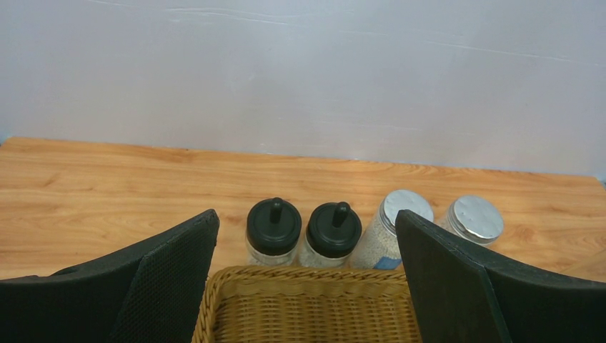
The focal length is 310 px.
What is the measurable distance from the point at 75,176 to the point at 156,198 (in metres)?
0.130

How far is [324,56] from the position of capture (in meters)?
0.409

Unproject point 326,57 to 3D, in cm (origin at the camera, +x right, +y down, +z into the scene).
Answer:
(2.5, -15.6, 41.0)

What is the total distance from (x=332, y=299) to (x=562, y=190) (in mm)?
530

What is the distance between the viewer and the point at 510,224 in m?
0.532

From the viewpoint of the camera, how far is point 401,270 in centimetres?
38.8

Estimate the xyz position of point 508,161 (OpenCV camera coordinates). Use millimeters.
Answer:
(389, -26, 595)

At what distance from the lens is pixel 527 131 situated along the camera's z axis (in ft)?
1.759

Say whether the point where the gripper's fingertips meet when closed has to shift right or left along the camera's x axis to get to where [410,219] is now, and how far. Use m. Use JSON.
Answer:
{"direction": "right", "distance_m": 0.044}

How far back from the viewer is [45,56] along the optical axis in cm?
39.0

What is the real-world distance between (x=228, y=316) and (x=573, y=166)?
706 mm

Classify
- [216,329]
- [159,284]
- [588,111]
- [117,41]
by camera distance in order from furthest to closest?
1. [588,111]
2. [117,41]
3. [216,329]
4. [159,284]

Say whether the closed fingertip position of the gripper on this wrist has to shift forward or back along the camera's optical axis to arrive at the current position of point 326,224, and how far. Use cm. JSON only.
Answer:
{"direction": "forward", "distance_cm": 19.9}

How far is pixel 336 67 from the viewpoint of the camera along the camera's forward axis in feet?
1.385

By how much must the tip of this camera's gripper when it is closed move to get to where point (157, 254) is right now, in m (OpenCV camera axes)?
(-0.043, 0.004, -0.061)

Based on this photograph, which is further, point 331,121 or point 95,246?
point 331,121

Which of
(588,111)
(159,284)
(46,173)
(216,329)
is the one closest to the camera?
(159,284)

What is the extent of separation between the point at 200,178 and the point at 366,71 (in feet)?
0.994

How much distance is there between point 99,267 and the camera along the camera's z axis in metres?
0.075

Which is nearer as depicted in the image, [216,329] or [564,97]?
[216,329]

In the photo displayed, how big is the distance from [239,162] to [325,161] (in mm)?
153

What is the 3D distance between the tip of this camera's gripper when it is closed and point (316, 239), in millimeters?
201

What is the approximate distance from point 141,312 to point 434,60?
0.447 meters

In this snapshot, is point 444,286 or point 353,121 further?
point 353,121

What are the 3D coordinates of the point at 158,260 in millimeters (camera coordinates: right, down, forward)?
(-43, 25, 88)

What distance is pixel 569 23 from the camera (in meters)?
0.388

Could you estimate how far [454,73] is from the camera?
0.438 m
